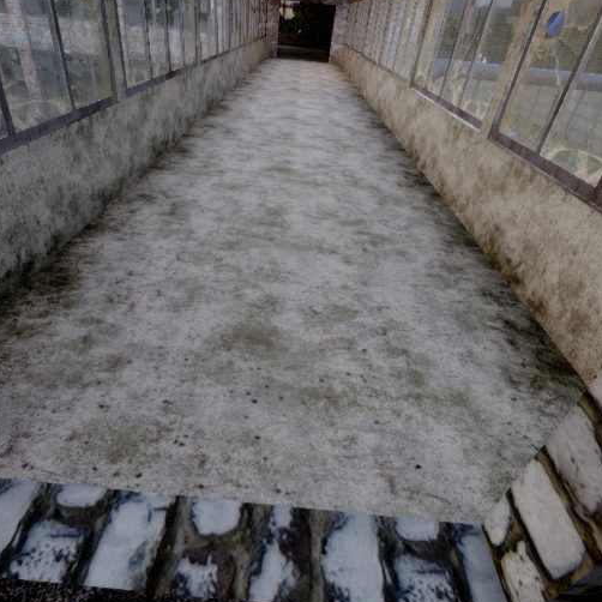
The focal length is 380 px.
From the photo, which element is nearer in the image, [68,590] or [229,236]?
[68,590]

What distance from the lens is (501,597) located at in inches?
55.7

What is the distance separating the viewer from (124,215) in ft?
10.8

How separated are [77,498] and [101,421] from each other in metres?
0.34

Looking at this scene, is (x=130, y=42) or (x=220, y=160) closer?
(x=220, y=160)

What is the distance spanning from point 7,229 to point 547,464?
2.83 m

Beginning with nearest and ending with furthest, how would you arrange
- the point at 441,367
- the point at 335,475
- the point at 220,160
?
1. the point at 335,475
2. the point at 441,367
3. the point at 220,160

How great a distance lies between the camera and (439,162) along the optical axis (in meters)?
4.61

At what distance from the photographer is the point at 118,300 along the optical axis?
2.38 metres

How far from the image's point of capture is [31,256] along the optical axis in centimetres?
244

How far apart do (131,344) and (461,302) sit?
86.6 inches

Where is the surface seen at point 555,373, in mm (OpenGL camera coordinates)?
(1461, -405, -2339)

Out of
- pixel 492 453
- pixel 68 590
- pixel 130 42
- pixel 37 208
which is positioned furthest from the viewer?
pixel 130 42

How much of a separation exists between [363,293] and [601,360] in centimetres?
136

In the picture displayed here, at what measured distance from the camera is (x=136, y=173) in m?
3.95

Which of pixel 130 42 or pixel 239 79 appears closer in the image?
pixel 239 79

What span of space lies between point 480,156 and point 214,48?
17009mm

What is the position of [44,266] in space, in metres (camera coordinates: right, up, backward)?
(-1.78, 0.24, -2.56)

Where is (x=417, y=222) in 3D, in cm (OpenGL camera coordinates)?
(115, 79, -383)

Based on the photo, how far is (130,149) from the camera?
3.72 m

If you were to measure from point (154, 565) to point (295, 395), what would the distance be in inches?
35.3

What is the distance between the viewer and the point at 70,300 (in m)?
2.32

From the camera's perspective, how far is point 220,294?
8.36ft
